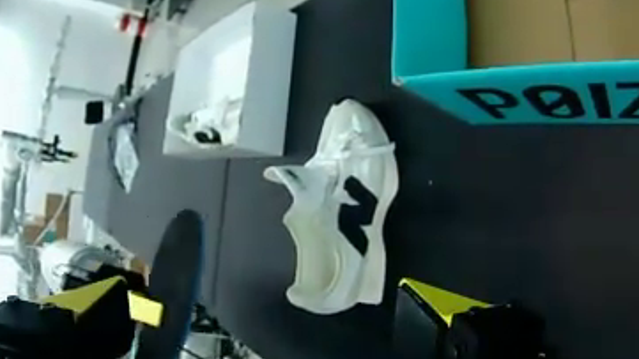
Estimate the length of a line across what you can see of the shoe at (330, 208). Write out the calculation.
Actual size ≈ 15.0 cm
Endpoints: (283, 217), (396, 196)
Apparent size = √((396 − 283)² + (217 − 196)²) = 115 px
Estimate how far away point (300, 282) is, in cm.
45.8
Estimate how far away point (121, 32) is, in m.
4.84
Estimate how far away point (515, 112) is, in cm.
30.2
